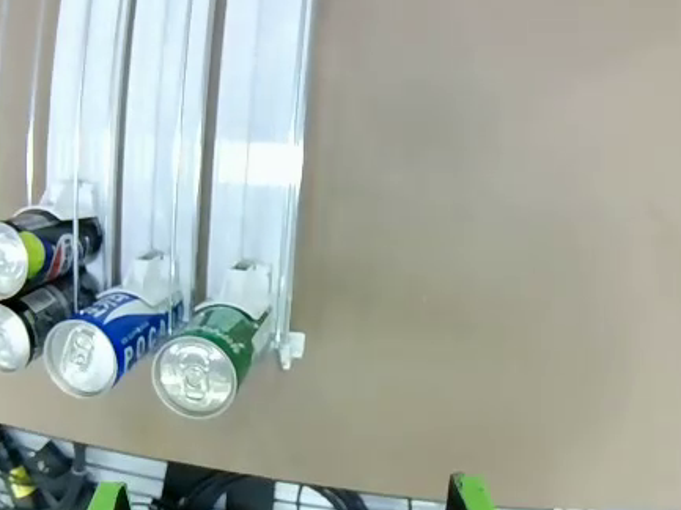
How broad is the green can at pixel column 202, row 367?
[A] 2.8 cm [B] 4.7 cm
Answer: B
